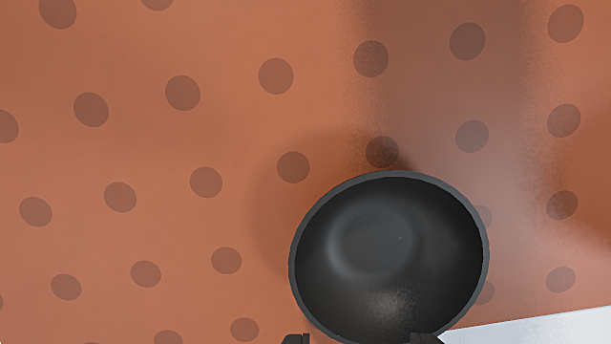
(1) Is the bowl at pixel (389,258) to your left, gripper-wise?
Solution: no
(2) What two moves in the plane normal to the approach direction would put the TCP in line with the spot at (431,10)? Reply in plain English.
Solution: Move the gripper 0.04 m right and 0.11 m up.
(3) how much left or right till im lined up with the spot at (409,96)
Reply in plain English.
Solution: That's 0.04 m right.
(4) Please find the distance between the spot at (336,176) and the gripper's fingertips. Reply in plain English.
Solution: 0.09 m in a straight line.
